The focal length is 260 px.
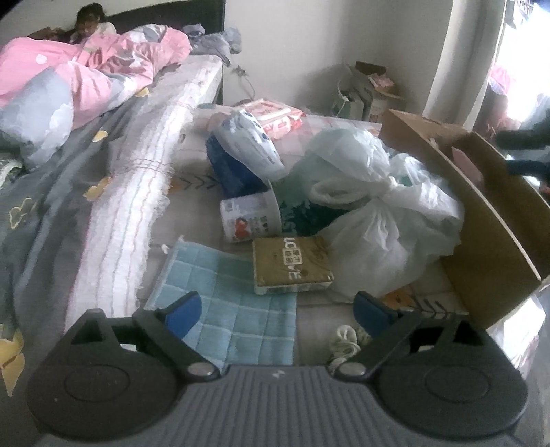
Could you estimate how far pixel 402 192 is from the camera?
253 mm

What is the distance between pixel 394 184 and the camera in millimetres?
257

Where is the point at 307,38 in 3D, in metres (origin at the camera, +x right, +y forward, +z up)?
(0.201, 1.469, 1.432)

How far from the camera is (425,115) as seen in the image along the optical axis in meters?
1.407

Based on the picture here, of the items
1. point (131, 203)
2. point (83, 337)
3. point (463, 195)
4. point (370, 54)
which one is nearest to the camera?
point (83, 337)

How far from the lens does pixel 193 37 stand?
1194 millimetres

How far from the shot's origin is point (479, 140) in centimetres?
43.7

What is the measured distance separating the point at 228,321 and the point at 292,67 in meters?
1.940

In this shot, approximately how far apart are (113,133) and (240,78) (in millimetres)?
1604

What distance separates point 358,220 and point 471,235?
0.166m

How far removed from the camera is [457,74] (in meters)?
1.154

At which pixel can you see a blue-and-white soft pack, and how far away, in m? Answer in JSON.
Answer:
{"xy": [254, 144], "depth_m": 0.308}

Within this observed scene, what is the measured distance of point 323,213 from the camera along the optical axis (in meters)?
0.298

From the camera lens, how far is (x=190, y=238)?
0.299 meters

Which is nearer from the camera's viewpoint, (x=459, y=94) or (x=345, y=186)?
(x=345, y=186)

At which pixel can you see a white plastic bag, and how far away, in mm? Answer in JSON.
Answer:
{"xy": [388, 224], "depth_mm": 255}

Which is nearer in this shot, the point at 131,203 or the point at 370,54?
the point at 131,203

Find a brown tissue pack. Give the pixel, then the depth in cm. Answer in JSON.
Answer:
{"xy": [292, 265], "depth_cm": 24.8}

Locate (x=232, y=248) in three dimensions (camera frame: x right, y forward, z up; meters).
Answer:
(-0.056, 0.299, -0.016)

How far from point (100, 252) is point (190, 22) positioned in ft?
6.004

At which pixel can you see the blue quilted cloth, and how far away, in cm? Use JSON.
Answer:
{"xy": [227, 303], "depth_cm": 24.2}
